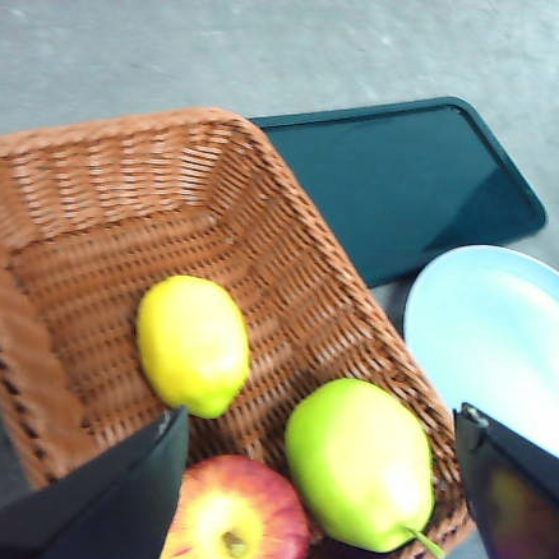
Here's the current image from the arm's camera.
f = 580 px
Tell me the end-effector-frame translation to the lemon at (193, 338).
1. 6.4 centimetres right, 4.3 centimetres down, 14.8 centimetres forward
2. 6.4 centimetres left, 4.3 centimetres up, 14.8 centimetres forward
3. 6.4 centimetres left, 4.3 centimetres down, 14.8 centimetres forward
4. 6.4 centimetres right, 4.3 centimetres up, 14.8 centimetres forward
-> 3
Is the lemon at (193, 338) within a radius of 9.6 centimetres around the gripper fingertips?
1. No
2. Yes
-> 1
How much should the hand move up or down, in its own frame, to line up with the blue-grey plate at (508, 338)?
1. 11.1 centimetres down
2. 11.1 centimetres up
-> 1
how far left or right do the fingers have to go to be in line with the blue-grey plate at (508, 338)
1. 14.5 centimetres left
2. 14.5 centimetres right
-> 2
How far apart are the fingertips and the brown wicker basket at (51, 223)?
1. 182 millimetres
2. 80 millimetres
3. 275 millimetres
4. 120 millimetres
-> 3
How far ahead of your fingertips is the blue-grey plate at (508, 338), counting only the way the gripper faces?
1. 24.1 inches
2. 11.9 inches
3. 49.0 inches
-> 2
